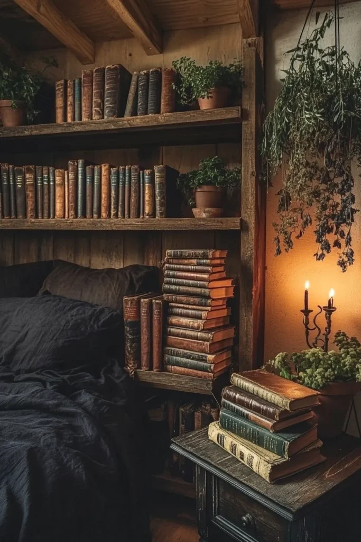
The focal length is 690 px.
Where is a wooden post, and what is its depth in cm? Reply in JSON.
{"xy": [252, 214], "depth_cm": 221.2}
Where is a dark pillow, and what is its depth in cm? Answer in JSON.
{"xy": [101, 283], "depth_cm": 247.1}
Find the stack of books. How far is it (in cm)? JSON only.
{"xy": [197, 313], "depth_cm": 221.9}
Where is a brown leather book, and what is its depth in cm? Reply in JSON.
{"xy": [276, 389], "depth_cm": 182.2}
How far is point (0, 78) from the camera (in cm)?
246.9
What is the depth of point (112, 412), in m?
2.045
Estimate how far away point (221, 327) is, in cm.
227.2
